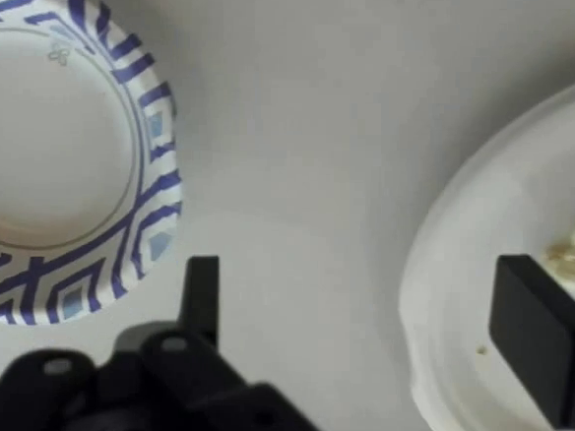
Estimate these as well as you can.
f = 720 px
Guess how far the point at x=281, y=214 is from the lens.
The point at x=281, y=214 has a depth from the camera of 325 mm.
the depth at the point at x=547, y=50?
Judging by eye, the point at x=547, y=50 is 298 mm from the camera.
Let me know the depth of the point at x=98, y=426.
The distance from the camera to the point at x=98, y=426 is 110 mm.
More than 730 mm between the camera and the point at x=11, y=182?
No
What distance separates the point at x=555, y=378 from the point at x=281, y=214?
The estimated distance from the point at x=281, y=214 to the point at x=555, y=378 is 193 mm.
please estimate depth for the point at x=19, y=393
The estimated depth of the point at x=19, y=393 from the camera is 104 mm.
